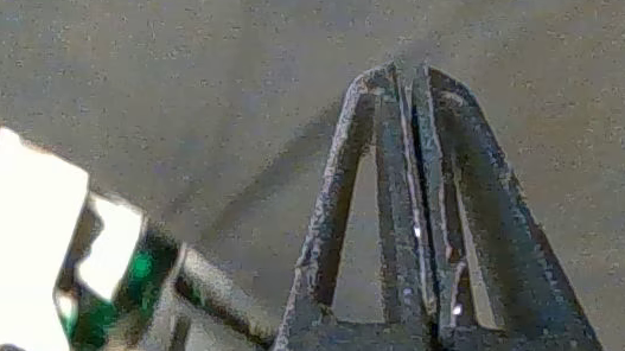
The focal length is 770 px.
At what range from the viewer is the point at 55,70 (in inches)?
8.45

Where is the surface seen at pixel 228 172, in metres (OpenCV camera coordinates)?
(-0.023, -0.001, 0.211)

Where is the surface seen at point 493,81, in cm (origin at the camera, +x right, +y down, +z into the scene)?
(4.1, -2.1, 17.0)

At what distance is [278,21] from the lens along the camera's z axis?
0.184 meters

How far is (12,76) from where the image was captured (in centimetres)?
22.1

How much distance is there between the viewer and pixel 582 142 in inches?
6.72

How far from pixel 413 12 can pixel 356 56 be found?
0.72 inches

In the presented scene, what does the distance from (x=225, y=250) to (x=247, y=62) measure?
6.4cm

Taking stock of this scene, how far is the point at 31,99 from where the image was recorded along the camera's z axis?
222 mm

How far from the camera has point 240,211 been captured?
21.9 cm

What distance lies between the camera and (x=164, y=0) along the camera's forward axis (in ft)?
0.633

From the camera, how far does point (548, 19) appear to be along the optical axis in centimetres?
16.1

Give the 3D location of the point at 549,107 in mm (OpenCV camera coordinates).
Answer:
(53, -15, 169)

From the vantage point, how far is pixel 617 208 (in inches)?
6.92
